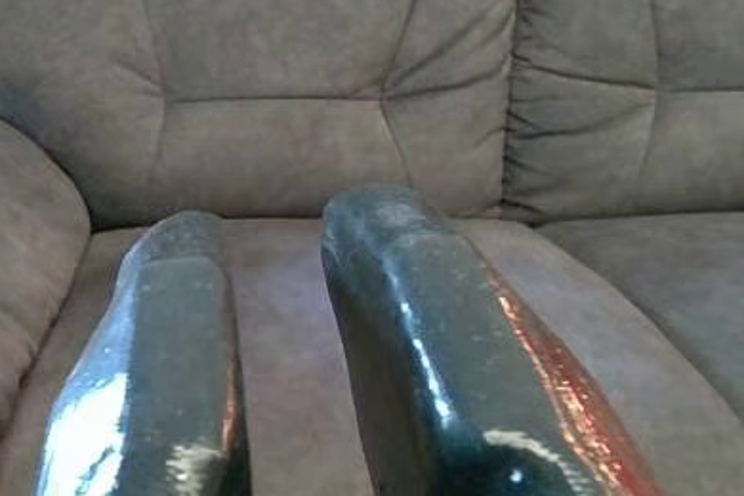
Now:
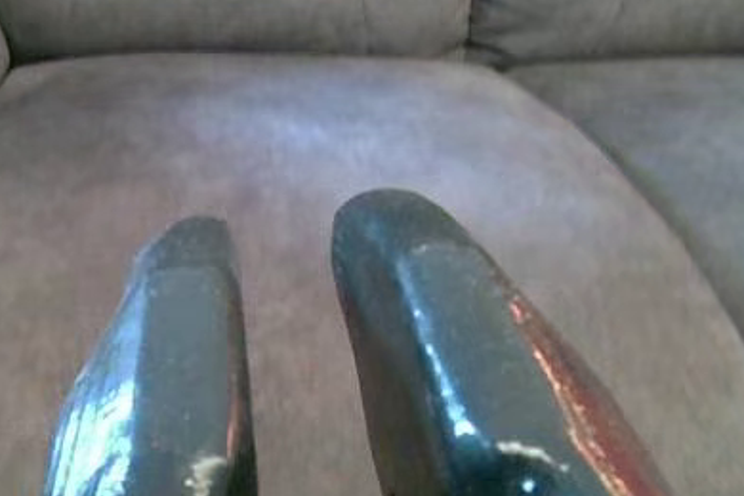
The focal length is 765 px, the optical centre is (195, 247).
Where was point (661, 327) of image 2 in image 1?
[716, 486]
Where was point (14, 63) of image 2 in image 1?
[94, 231]
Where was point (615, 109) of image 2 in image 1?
[646, 268]
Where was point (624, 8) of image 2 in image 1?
[644, 171]
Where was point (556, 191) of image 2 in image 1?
[604, 355]
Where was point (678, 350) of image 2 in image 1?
out of view
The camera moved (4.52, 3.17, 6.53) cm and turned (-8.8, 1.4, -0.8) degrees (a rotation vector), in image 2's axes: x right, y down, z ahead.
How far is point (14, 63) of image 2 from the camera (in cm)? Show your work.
Same point in image 1: (94, 231)
Lens distortion: small
Corrected for the turn = (94, 231) rotated by (8.8, -1.4, 0.8) degrees = (74, 110)
Parallax in x = 74 - 14 = 60 px
Pixels from centre = 74 - 195 = -121 px
Depth = (focal length * move right - pixels from centre * move ahead) / parallax = (765 * 4.52 - (-121) * 6.53) / 60 = (3457.8 - (-790.13)) / 60 = 4247.93 / 60 = 70.8 cm
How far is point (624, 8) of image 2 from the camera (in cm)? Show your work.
Same point in image 1: (644, 171)
Lens distortion: small
Corrected for the turn = (644, 171) rotated by (8.8, -1.4, 0.8) degrees = (633, 58)
Parallax in y = 58 - 8 = 50 px
Pixels from centre = 58 - 247 = -189 px
Depth = (focal length * move down - pixels from centre * move ahead) / parallax = (765 * 3.17 - (-189) * 6.53) / 50 = (2425.05 - (-1234.17)) / 50 = 3659.22 / 50 = 73.2 cm
